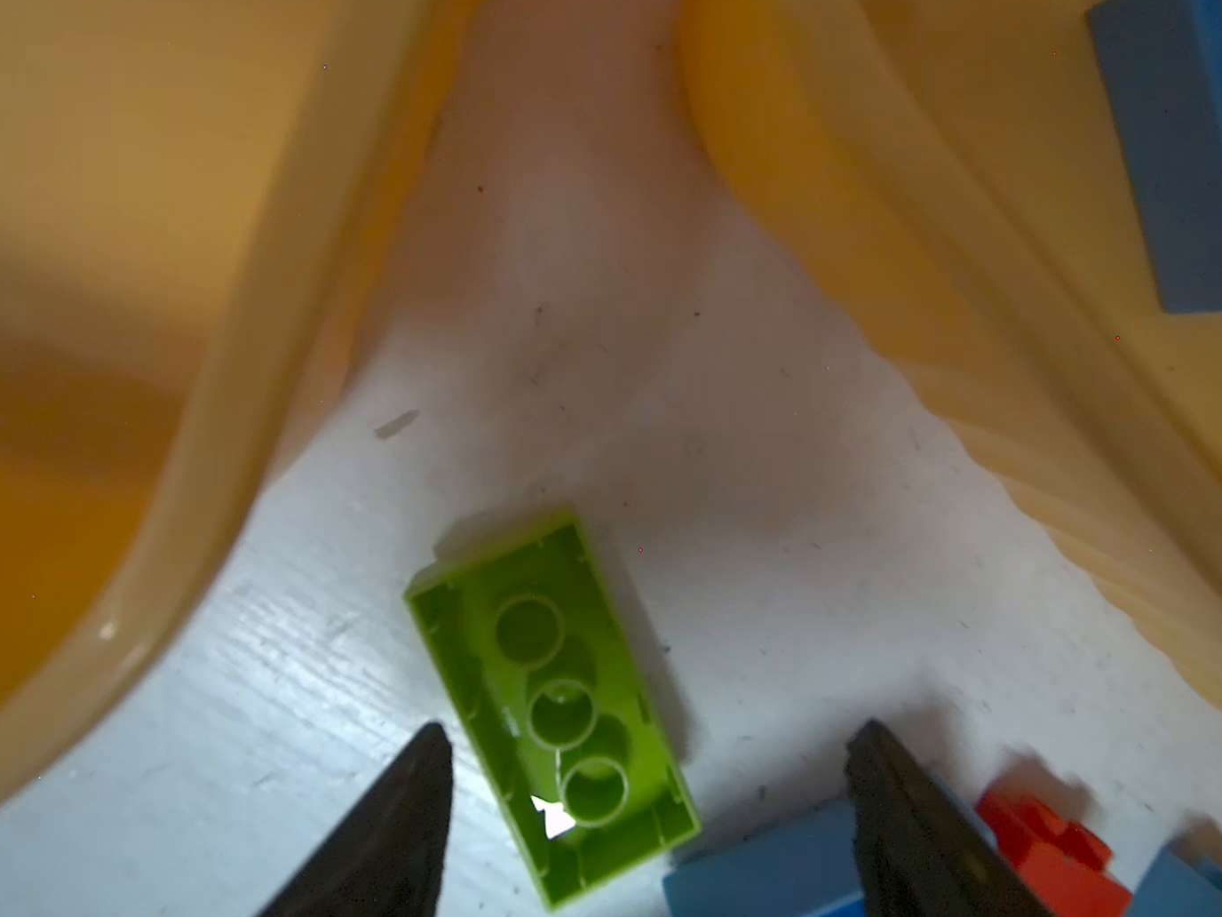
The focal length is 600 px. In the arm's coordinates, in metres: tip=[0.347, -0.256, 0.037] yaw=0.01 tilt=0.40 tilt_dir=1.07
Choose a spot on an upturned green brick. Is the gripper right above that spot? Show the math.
Upturned green brick: pixel (554, 712)
Spot straight below the gripper: (620, 681)
Offset right in the picture ≈ -0.013 m
Offset up in the picture ≈ -0.005 m
Picture right, in the arm's axes = (cos(yaw), sin(yaw)) = (cos(0.01), sin(0.01)) = (1.000, 0.010)
Picture up, in the arm's axes = (-sin(yaw), cos(yaw)) = (-0.010, 1.000)
Move = offset right × picture right + offset up × picture up = -0.013 × (1.000, 0.010) + (-0.005) × (-0.010, 1.000) = (-0.013, -0.005) m
Goal = tip + move = (0.347, -0.256) + (-0.013, -0.005) = (0.334, -0.261) m
Distance to move = √((-0.013)² + (-0.005)²) = 0.014 m
Lined up (within 0.02 m)? 0.014 < 0.02, so yes
